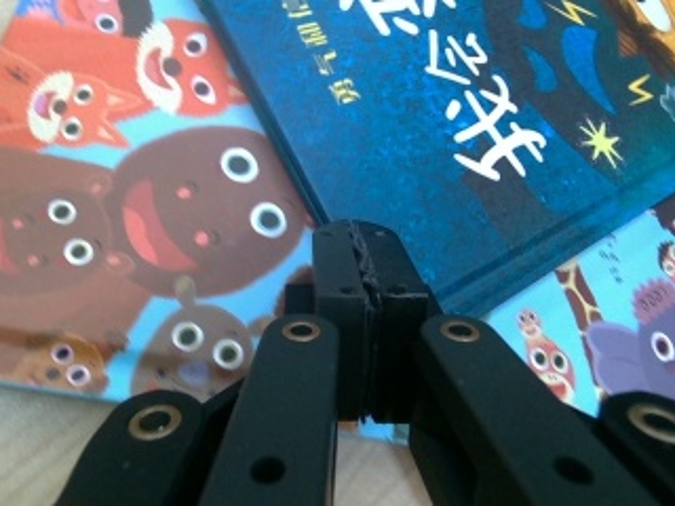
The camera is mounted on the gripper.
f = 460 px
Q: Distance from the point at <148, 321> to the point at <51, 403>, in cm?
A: 3.4 centimeters
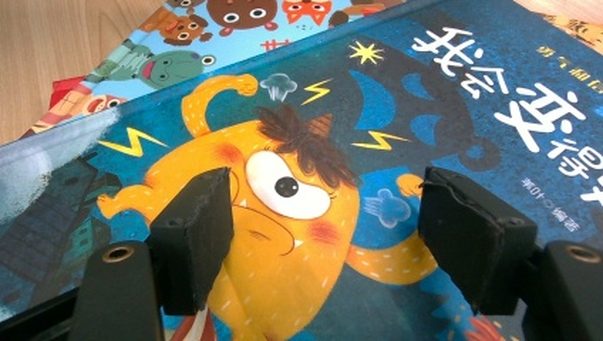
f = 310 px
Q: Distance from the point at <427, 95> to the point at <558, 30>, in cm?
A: 9.1 centimeters
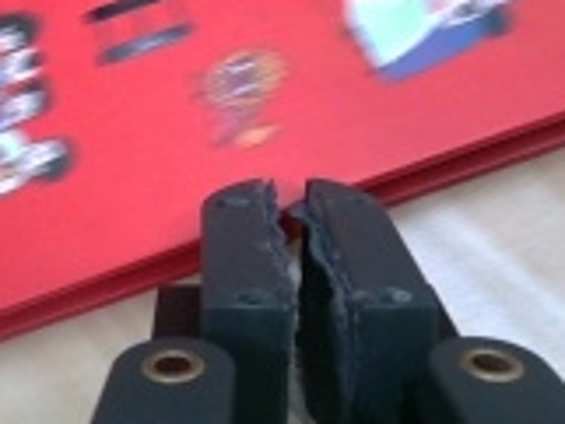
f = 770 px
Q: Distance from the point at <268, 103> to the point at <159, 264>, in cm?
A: 2.5 centimeters
